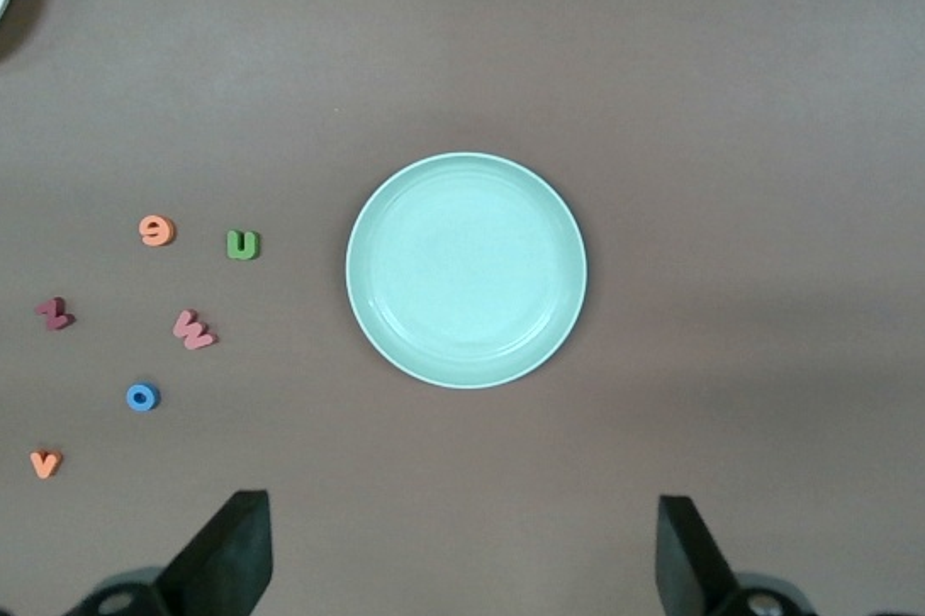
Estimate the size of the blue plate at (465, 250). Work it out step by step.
True span ≈ 19.8 cm
Edges: (347, 270), (586, 270)
Apparent span = 586 - 347 = 239 px
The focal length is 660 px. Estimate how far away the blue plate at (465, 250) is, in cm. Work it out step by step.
Distance = focal length × true span / apparent span = 660 × 19.8 / 239 = 54.7 cm
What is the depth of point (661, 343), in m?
0.580
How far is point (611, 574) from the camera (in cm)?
62.1
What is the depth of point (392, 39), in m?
0.534
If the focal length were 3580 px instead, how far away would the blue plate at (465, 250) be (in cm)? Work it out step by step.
Distance = focal length × true span / apparent span = 3580 × 19.8 / 239 = 296.6 cm
